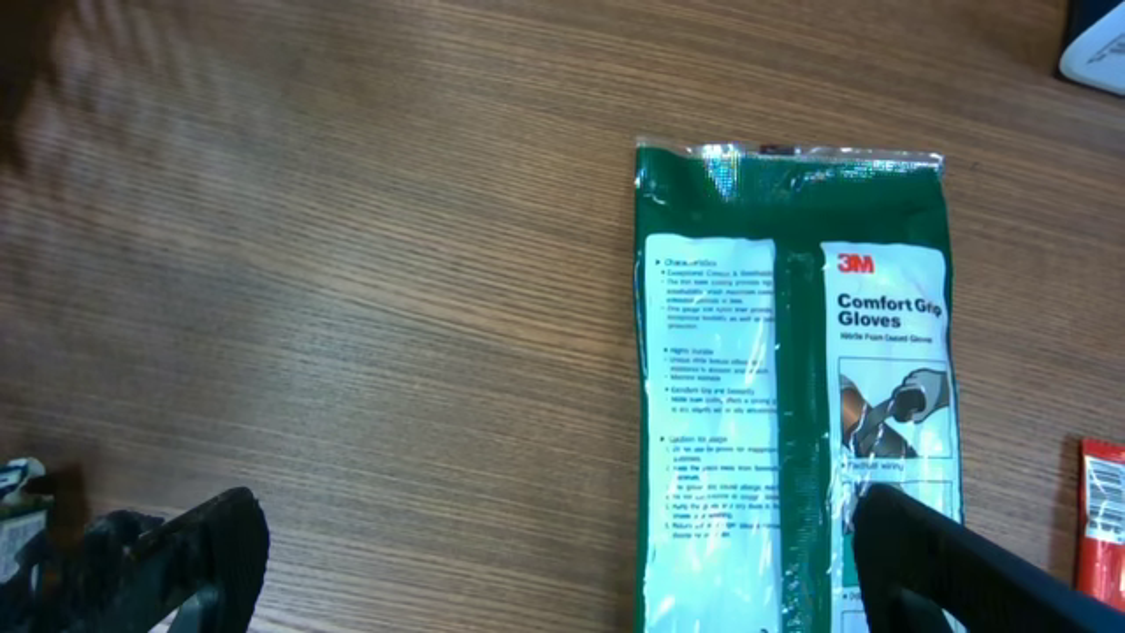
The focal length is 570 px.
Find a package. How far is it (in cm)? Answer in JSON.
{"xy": [793, 387], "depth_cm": 22.1}
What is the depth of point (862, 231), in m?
0.238
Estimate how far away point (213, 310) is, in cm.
22.9
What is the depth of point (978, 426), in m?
0.240
